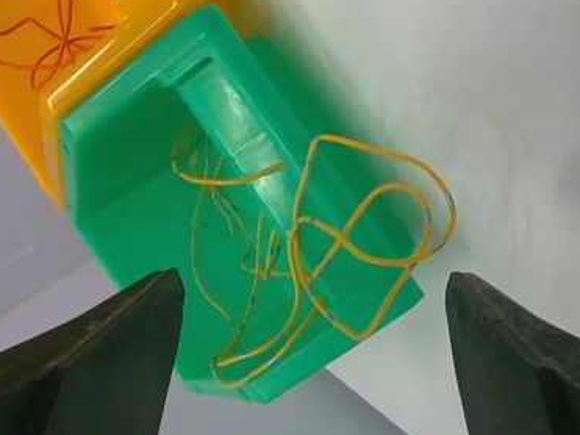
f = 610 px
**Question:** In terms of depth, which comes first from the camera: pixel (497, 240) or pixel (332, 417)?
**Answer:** That would be pixel (497, 240).

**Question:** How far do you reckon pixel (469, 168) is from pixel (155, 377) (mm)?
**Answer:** It comes to 109 mm.

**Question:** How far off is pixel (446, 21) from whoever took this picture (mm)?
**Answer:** Roughly 157 mm.

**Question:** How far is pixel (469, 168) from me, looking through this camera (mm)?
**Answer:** It's roughly 181 mm from the lens.

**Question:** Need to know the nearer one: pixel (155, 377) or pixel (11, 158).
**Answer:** Pixel (155, 377), it seems.

